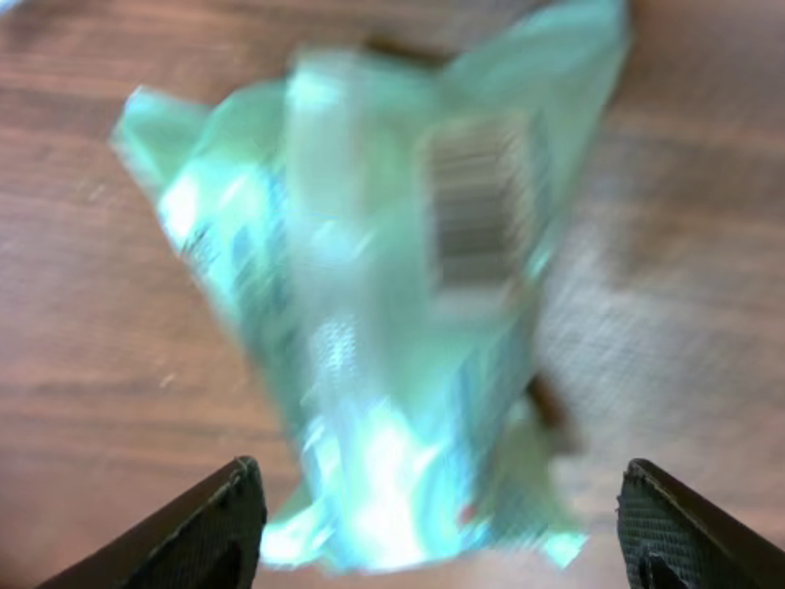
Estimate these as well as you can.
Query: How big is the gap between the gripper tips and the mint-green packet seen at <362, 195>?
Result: 53 mm.
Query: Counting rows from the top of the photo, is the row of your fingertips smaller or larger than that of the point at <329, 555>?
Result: Smaller.
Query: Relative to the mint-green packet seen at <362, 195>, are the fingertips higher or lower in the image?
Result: Lower.
